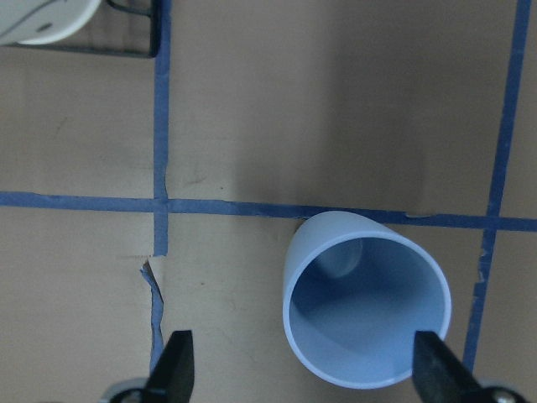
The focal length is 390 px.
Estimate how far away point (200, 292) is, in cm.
28.8
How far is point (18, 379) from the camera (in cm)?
29.6
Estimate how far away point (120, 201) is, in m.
0.275
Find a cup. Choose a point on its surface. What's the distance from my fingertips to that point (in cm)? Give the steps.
Where the fingertips would meet: at (300, 342), depth ≈ 16.0 cm
Cup: at (362, 287), depth ≈ 26.6 cm
Forward = object depth - fingertip depth = 26.6 - 16.0 = 10.6 cm
Right of the fingertips ≈ 5.0 cm
Down from the fingertips ≈ 0.0 cm
Straight-line distance = √(forward² + right² + down²) = √(10.6² + 5.0² + 0.0²) = 11.7 cm
